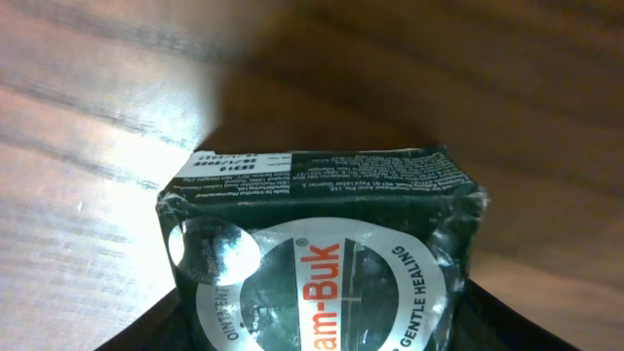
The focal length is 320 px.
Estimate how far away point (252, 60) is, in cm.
6.9
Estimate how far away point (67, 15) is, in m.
0.064
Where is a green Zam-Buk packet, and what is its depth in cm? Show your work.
Pixel: (319, 238)
Edges: (168, 249), (469, 249)
Size in pixels = 469 − 168 = 301 px
Physical size ≈ 6.0 cm
Depth = focal length × physical size ÷ size in pixels = 320 × 6.0 ÷ 301 = 6.4 cm
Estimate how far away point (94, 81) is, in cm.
7.0
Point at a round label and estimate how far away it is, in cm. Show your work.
Pixel: (343, 292)
Edges: (199, 284), (444, 284)
Size in pixels = 444 − 199 = 245 px
Physical size ≈ 5.1 cm
Depth = focal length × physical size ÷ size in pixels = 320 × 5.1 ÷ 245 = 6.7 cm
